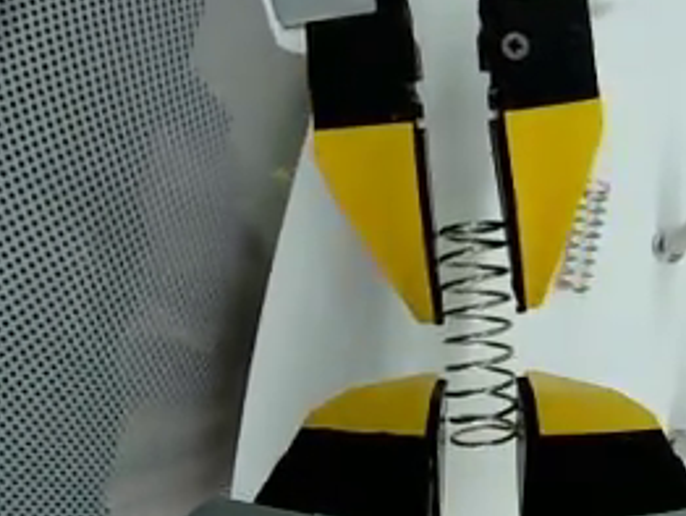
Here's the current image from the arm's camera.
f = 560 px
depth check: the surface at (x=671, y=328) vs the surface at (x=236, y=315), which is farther I think the surface at (x=236, y=315).
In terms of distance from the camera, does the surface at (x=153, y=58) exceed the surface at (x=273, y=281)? No
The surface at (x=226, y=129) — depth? The depth is 25.2cm.
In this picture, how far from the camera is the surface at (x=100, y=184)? Around 20.1cm.
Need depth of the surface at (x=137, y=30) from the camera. 19.7cm, roughly.
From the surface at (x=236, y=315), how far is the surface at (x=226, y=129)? My estimate is 9.3cm.
